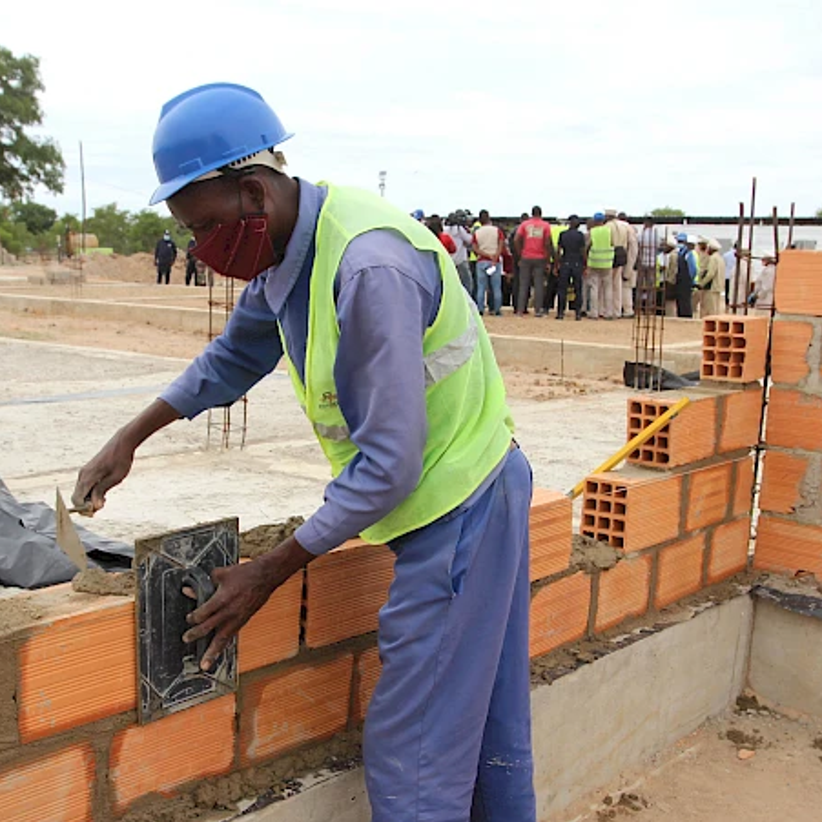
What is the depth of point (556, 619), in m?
3.652
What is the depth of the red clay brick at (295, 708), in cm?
280.1
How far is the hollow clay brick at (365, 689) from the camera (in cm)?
300.0
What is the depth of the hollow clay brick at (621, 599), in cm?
398.7
